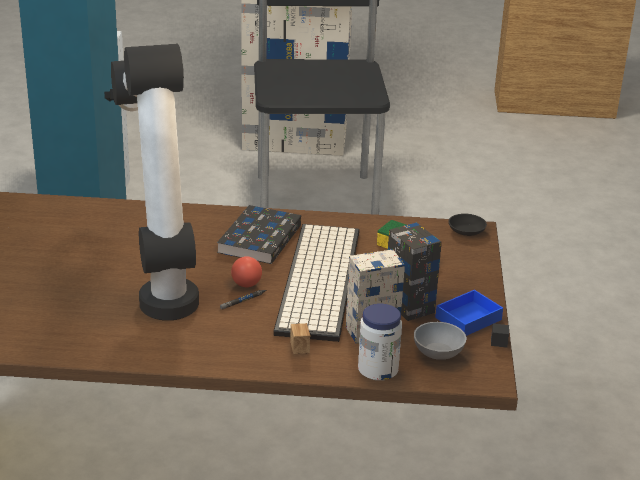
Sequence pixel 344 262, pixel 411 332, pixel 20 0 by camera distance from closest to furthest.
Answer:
pixel 411 332, pixel 344 262, pixel 20 0

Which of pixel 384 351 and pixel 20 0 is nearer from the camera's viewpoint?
pixel 384 351

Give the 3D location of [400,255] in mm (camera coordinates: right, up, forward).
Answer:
(159, -31, 2334)

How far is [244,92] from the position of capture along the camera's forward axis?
14.631 feet

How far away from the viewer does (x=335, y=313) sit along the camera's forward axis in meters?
2.354

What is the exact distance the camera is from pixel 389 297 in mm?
2265

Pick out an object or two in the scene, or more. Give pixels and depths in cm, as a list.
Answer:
- bowl [467,224]: 271.6 cm
- book [259,234]: 260.1 cm

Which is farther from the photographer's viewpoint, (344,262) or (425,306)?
(344,262)

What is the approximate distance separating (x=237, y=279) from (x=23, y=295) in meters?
0.436

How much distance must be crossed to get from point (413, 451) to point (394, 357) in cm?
95.0

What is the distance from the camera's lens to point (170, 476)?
115.96 inches

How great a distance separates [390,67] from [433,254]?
124.89 inches

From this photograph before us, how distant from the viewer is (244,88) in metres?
4.452

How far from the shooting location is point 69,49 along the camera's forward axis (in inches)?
125.45

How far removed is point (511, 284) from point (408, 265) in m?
1.537

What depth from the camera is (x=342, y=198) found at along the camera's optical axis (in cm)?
426.1

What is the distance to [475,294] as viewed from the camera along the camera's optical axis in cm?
242.3

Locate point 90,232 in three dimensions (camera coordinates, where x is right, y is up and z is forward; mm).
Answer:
(-512, 17, 2638)
